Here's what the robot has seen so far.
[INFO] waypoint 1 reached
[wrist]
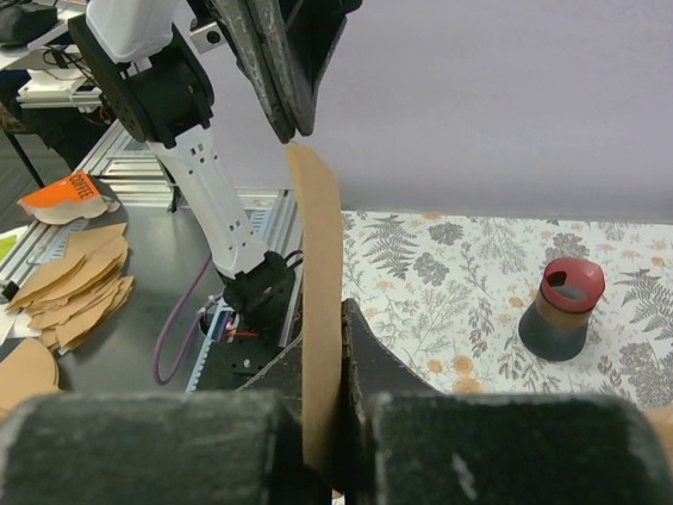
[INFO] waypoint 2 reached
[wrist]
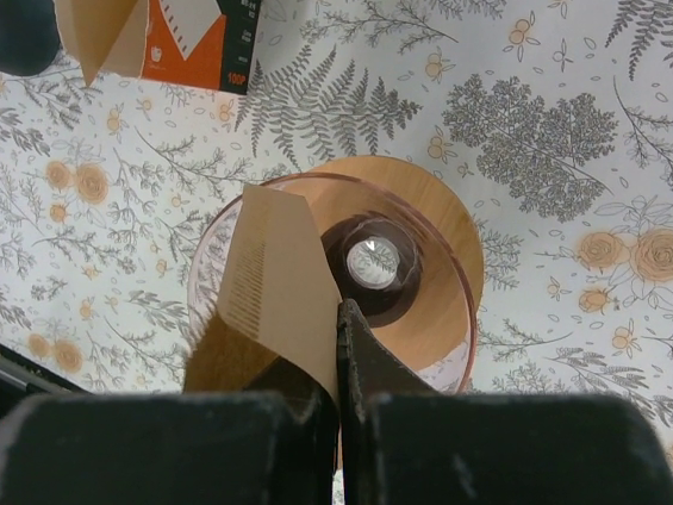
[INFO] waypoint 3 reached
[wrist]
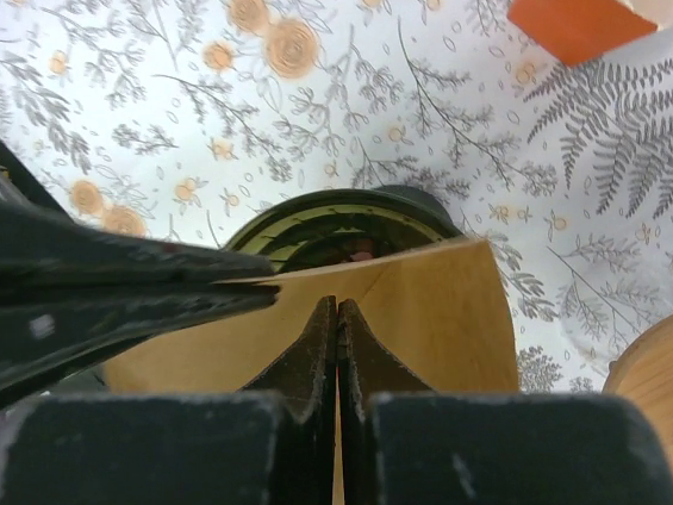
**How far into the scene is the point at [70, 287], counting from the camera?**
8.0 centimetres

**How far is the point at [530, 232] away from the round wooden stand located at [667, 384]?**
15.3 centimetres

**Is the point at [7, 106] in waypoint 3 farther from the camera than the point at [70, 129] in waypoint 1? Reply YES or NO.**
NO

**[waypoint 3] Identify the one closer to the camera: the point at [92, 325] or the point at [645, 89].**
the point at [92, 325]

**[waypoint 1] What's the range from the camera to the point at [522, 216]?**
90.0 centimetres

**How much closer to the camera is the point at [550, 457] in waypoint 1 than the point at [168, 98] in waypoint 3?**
32.8 centimetres

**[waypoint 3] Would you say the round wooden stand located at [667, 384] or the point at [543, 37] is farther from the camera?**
the point at [543, 37]

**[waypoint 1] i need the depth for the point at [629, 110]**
72.5 centimetres

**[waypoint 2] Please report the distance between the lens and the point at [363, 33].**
35.4 centimetres

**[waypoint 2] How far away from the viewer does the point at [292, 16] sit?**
36.7 centimetres

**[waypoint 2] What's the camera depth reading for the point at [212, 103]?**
40.3 centimetres

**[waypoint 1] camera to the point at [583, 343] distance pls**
63.8 centimetres

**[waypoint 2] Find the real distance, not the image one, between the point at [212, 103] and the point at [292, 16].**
9.9 centimetres

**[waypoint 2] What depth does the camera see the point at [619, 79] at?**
31.3 centimetres

